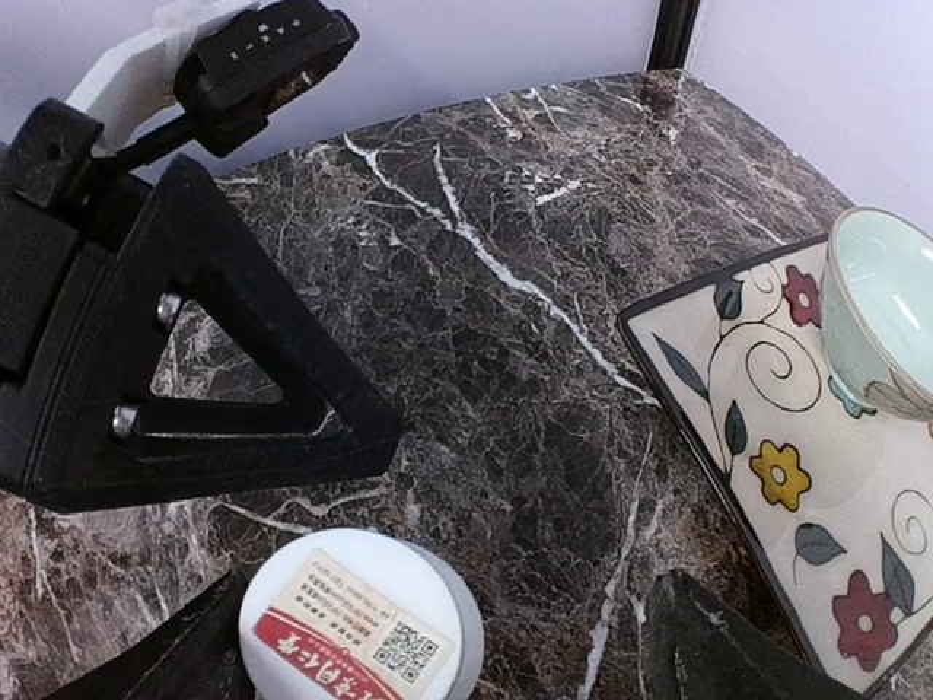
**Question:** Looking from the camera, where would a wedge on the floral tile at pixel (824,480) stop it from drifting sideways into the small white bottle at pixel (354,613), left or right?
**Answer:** Left

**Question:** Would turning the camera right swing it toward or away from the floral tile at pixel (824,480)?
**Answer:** Toward

